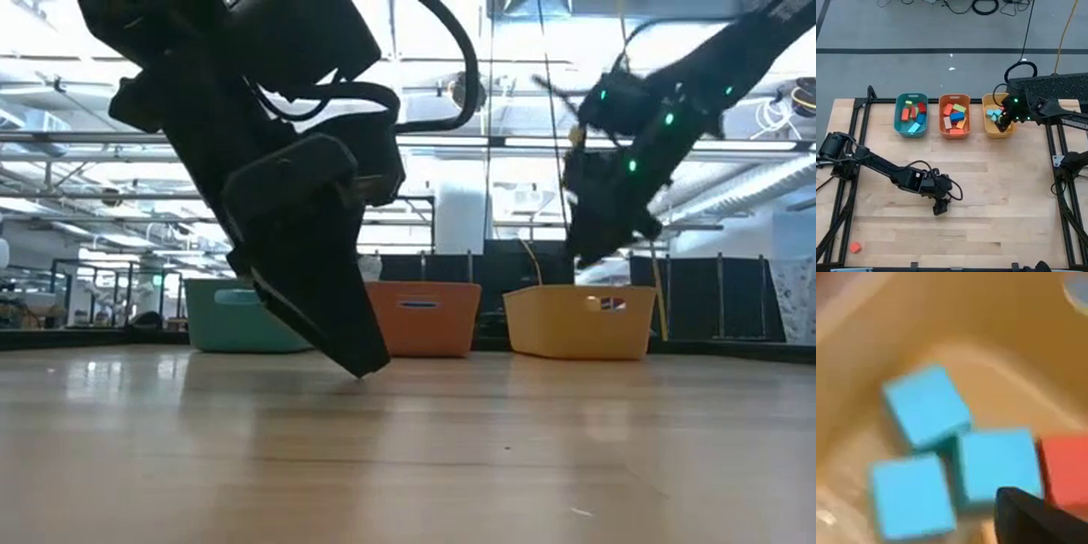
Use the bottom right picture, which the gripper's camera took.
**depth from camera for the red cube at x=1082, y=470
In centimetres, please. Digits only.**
20.2

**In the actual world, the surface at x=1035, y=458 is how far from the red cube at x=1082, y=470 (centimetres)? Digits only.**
1.8

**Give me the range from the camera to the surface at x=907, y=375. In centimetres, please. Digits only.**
23.2

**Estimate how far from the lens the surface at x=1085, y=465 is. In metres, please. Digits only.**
0.203

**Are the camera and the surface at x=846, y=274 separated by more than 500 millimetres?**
no

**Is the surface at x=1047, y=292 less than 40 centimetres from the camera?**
yes

